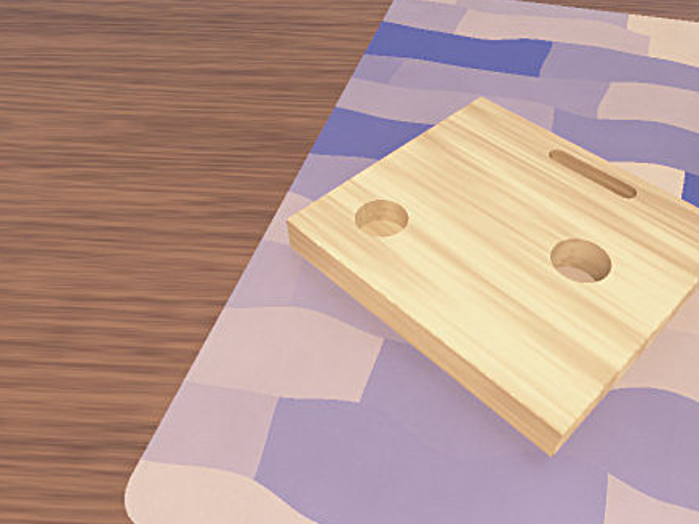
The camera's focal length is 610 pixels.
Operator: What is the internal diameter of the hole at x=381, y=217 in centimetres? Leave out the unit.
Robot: 2.2
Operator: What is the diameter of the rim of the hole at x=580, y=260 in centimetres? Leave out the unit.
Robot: 2.3
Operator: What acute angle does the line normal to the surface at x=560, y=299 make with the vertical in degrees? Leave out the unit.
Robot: 0
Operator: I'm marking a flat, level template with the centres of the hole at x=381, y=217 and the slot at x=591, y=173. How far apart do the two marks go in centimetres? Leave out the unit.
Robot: 9.5
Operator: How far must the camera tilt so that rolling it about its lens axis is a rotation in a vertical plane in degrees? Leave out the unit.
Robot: 48
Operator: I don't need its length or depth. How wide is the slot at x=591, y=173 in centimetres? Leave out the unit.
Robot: 0.9
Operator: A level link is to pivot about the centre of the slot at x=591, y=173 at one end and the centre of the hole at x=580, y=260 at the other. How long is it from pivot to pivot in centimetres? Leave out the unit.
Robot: 5.3
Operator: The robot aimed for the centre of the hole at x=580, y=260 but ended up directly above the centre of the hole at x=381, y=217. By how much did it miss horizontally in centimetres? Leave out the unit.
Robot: 7.9
